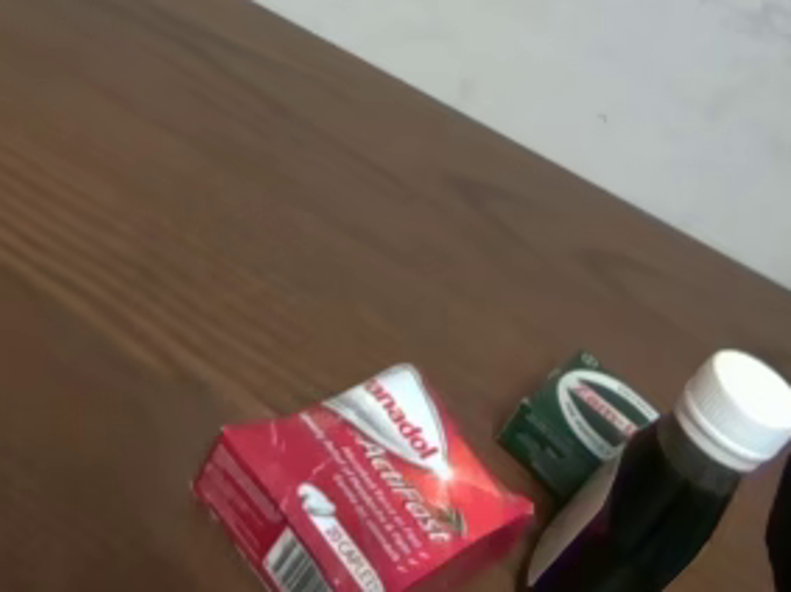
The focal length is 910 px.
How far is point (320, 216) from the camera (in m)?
0.460
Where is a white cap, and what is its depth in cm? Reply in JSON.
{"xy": [739, 411], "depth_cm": 25.6}
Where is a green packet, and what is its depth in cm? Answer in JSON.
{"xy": [582, 414], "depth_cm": 36.3}
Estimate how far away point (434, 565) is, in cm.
26.3
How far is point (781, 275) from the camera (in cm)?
59.8
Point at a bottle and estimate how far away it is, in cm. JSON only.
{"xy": [633, 526], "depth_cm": 27.4}
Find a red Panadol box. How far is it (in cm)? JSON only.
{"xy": [347, 487], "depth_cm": 27.2}
